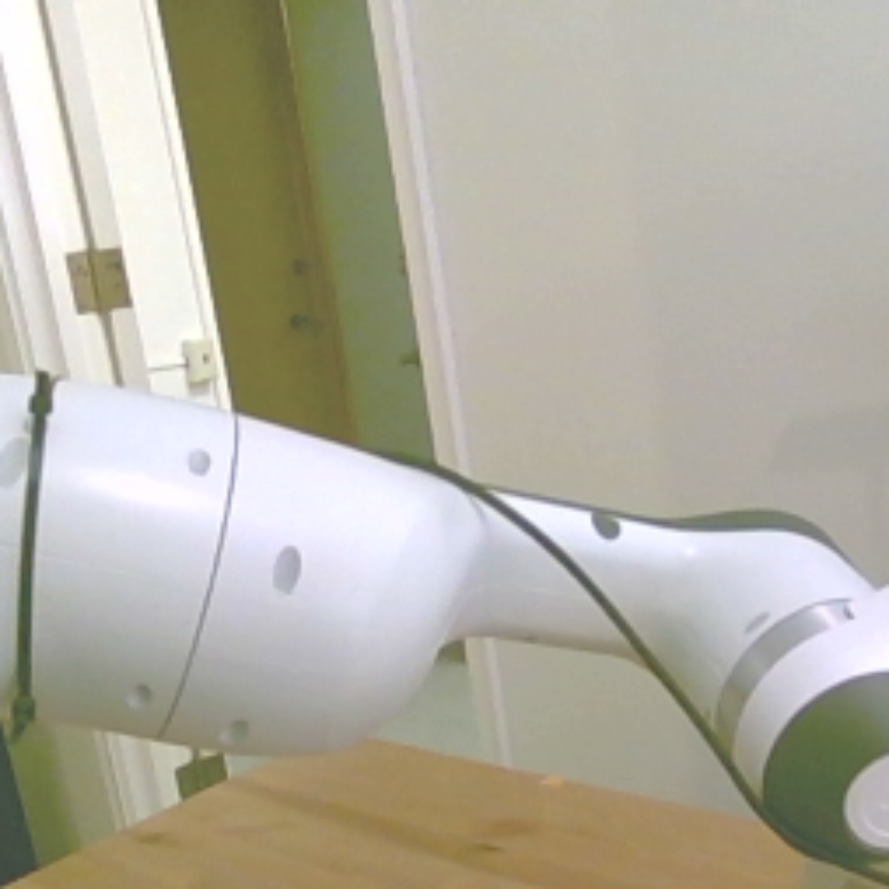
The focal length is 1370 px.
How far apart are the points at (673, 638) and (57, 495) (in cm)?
28.1
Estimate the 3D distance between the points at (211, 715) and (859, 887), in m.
0.36
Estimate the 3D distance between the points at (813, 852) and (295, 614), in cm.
22.6
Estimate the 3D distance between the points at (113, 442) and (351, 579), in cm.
7.8
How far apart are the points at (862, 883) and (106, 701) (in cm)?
38.8
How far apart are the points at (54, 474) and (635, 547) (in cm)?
25.8
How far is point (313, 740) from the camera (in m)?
0.42
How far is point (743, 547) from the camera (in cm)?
57.8
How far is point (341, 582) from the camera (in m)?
0.40
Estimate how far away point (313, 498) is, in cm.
40.6
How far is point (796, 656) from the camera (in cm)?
50.7
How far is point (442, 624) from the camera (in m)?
0.44
